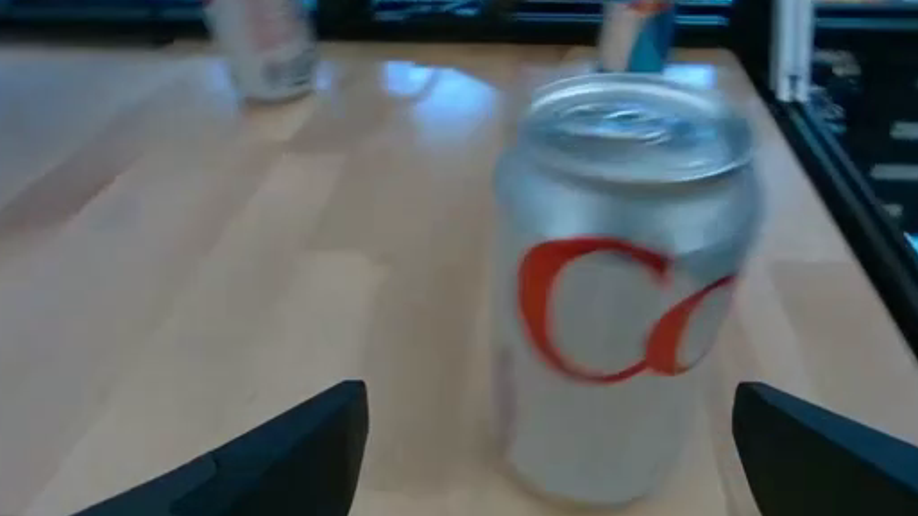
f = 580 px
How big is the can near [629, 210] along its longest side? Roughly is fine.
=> 129 mm
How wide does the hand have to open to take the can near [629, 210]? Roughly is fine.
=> 56 mm
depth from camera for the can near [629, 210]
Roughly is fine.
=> 121 mm
